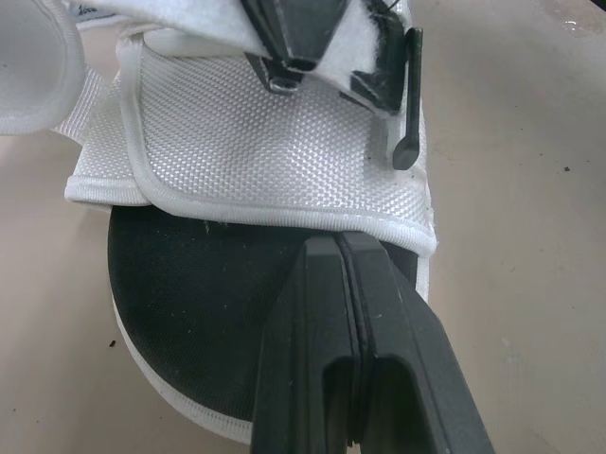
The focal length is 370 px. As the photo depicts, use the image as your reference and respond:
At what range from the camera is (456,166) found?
13.7 centimetres

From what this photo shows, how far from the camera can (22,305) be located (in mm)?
122

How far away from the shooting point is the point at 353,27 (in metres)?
0.068

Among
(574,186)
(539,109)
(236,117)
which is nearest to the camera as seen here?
(236,117)

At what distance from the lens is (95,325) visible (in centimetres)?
11.4

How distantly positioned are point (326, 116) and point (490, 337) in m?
0.073

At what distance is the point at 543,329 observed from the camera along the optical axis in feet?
0.322

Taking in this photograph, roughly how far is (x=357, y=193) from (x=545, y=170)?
87 millimetres

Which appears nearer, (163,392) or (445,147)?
(163,392)

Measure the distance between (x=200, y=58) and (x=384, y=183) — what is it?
0.215 feet

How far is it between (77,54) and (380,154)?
0.276 ft

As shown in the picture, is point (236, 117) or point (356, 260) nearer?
point (356, 260)

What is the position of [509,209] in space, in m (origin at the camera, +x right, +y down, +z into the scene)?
(0.069, -0.006, 0.123)

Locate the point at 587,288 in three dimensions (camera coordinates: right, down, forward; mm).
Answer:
(81, 18, 104)

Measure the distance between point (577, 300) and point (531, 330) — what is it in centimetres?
1.7

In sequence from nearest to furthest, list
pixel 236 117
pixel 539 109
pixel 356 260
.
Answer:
pixel 356 260 → pixel 236 117 → pixel 539 109

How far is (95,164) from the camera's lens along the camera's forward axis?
0.109m

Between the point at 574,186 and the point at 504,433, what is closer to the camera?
the point at 504,433

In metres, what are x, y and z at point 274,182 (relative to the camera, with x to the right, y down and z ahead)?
(-0.007, -0.011, 0.089)

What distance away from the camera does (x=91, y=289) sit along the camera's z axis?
12.3 centimetres

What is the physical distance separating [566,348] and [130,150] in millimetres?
129

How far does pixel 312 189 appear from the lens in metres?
0.087

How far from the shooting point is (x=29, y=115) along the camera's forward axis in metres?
0.093
